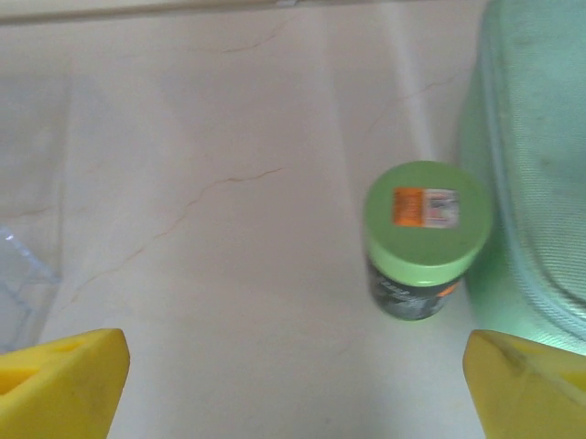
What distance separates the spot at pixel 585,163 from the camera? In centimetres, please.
15.6 centimetres.
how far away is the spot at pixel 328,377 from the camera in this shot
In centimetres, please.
Depth: 22.1 centimetres.
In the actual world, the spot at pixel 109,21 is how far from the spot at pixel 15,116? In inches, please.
About 6.8 inches apart.
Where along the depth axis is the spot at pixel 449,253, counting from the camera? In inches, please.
It's roughly 5.4 inches from the lens.
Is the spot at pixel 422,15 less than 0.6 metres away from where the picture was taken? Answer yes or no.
yes
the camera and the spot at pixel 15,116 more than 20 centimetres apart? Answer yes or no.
yes
